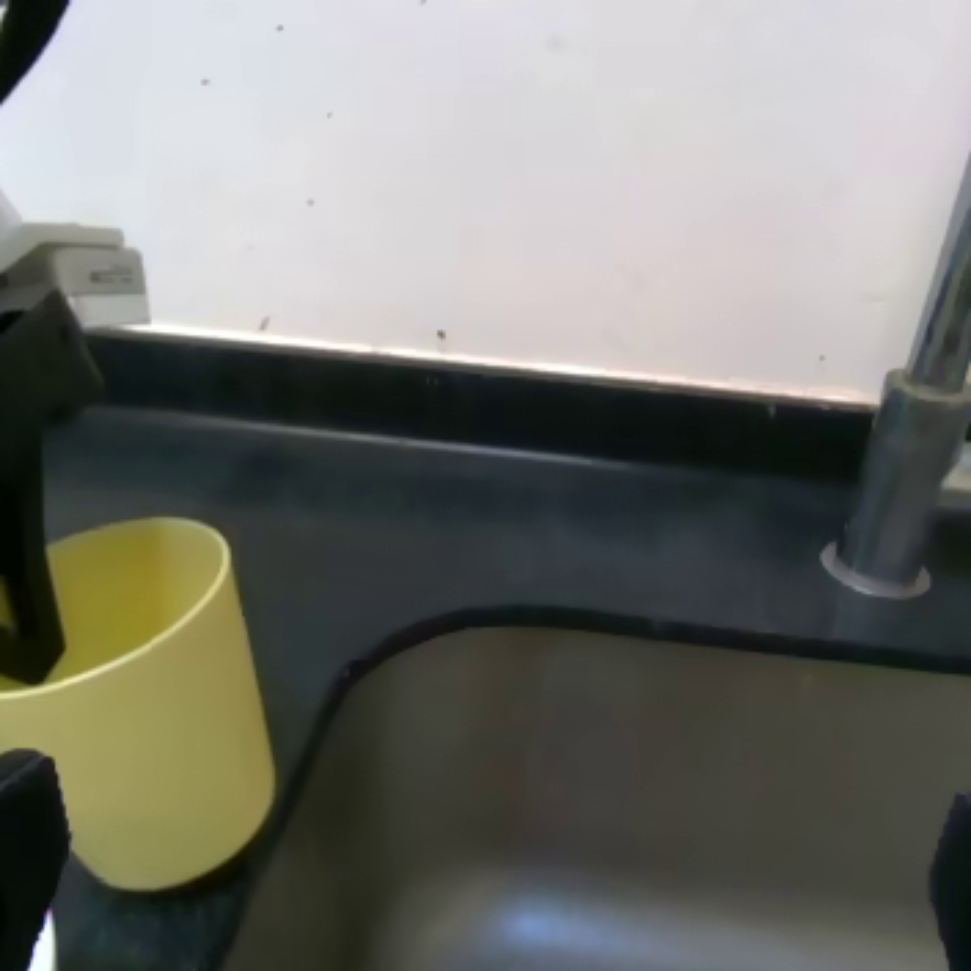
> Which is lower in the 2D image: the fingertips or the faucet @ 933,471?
the fingertips
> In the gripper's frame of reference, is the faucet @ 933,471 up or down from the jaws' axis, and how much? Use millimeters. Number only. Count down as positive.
91
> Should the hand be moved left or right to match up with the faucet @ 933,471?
right
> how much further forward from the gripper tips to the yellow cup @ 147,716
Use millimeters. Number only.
94
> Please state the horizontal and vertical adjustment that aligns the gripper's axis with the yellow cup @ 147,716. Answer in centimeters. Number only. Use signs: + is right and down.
(-8.6, 7.0)
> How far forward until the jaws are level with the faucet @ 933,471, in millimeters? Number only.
274
